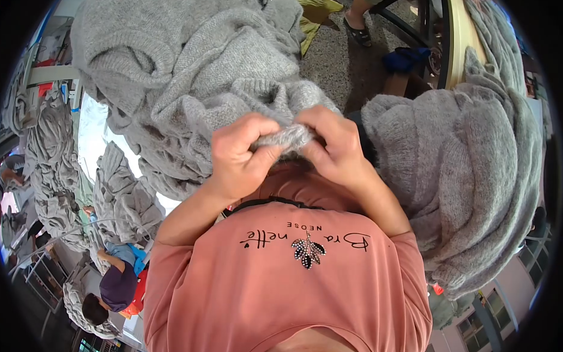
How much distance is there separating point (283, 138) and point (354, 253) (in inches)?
5.94

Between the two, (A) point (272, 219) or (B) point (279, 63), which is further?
(B) point (279, 63)

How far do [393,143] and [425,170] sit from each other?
3.30 inches

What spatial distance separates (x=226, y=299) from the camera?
0.147 m

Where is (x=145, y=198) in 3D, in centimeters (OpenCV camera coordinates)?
(-94.1, 15.1, 102.2)

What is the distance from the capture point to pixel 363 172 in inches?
8.18

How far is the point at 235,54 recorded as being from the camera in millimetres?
279

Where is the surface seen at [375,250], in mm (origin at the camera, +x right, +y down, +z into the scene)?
(116, 90, 193)

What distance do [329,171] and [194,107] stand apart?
0.214 m

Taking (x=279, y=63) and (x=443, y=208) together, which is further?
(x=279, y=63)

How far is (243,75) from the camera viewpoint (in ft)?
0.972

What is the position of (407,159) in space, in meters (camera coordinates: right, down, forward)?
(0.237, -0.033, 0.286)

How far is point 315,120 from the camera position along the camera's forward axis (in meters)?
0.171

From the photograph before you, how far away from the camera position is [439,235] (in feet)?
0.818

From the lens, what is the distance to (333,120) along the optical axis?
170 millimetres

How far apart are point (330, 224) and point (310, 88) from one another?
0.223 metres

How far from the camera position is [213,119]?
0.749ft

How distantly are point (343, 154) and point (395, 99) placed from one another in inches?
13.27

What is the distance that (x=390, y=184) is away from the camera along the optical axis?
340mm

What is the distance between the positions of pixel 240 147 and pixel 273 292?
0.146 m
